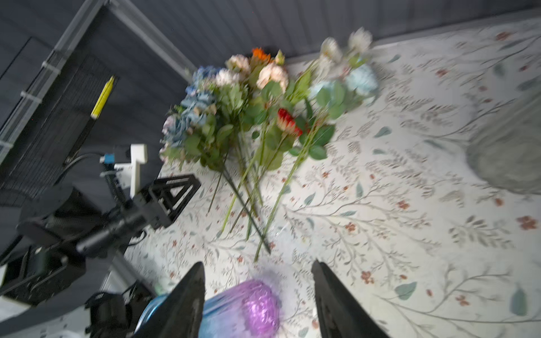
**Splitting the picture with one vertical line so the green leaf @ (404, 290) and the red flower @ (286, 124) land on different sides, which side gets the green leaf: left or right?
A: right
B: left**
A

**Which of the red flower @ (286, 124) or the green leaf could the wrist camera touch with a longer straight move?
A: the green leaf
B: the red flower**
B

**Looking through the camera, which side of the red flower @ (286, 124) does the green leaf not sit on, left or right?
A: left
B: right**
A

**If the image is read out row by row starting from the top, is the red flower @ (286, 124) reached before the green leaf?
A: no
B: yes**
B

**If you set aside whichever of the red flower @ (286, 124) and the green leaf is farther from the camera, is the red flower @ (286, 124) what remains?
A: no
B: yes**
A

